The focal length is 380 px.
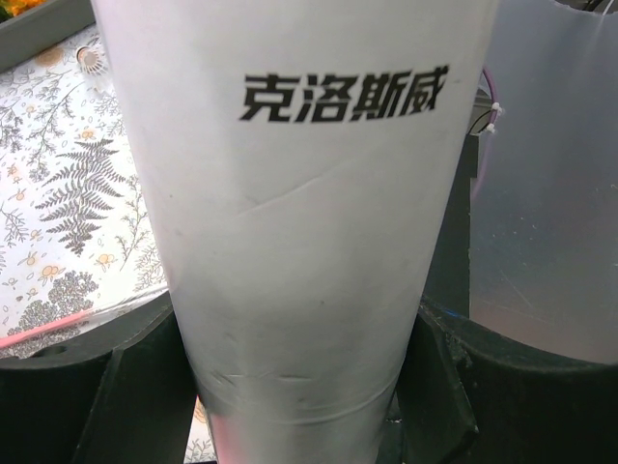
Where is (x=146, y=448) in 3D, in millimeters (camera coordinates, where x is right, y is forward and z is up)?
(-36, 88, -50)

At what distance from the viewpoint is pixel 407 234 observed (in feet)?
0.224

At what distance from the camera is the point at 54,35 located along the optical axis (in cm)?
52.5

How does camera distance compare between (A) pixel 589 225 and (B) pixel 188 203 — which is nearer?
(B) pixel 188 203

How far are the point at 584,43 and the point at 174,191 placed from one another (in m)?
0.715

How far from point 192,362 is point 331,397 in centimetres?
3.8

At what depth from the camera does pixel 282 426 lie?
91 mm

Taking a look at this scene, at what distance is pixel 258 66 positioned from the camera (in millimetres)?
47

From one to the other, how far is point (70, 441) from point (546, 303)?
1.462 feet

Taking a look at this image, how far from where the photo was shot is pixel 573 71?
530 millimetres

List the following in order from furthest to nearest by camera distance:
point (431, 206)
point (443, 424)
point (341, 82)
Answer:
point (443, 424), point (431, 206), point (341, 82)

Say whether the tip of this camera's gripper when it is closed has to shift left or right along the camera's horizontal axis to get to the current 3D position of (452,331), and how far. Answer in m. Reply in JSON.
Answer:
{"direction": "right", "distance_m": 0.037}

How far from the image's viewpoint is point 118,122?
486mm

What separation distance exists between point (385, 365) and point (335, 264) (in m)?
0.040

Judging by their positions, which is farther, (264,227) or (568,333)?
(568,333)

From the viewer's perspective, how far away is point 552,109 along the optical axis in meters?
0.501

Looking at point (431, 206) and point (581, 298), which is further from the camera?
point (581, 298)

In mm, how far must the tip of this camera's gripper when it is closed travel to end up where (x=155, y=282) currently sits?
295

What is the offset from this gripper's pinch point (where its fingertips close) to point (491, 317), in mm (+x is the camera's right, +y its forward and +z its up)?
(196, 237, -66)

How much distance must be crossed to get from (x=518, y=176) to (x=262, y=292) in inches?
18.98

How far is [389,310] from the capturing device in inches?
3.11

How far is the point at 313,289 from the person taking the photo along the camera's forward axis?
0.221ft

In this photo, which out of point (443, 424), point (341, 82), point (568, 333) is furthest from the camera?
point (568, 333)

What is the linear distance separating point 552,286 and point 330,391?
0.411m

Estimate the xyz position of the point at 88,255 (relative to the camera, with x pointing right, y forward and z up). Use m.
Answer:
(-0.233, 0.412, -0.022)

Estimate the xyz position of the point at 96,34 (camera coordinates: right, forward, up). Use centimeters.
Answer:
(-30.4, 55.3, 29.7)

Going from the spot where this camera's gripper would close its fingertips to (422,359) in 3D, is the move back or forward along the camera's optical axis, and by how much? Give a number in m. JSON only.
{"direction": "back", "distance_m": 0.046}
